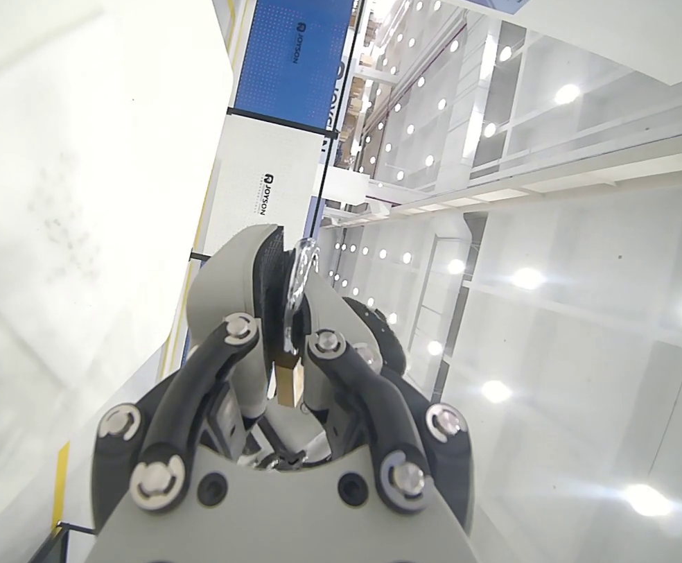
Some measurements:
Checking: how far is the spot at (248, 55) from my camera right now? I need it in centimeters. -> 293.9
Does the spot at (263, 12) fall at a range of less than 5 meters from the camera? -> yep
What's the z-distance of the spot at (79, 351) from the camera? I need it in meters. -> 0.312
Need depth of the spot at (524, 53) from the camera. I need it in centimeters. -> 624.1
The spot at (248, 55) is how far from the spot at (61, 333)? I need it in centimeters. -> 352.8
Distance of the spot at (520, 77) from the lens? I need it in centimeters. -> 639.8
